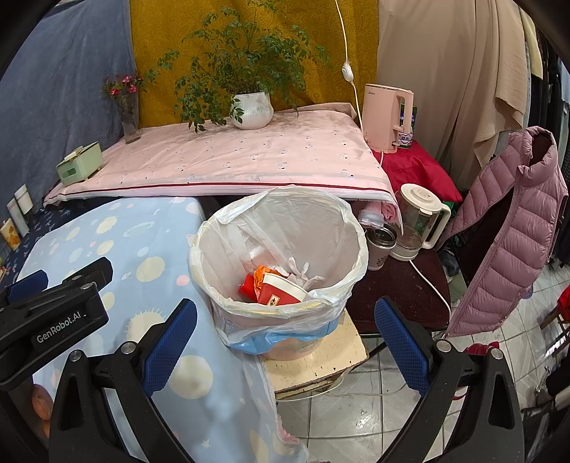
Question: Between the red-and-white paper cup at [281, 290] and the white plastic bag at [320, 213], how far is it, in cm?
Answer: ~15.2 centimetres.

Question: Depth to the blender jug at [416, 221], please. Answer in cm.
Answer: ~58.6 centimetres.

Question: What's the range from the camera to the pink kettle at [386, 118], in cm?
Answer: ~60.2 centimetres.

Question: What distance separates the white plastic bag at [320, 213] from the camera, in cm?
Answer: ~38.9 centimetres.

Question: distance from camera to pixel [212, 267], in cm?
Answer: ~32.6 centimetres.

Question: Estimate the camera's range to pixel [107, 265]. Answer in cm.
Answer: ~12.0 centimetres.

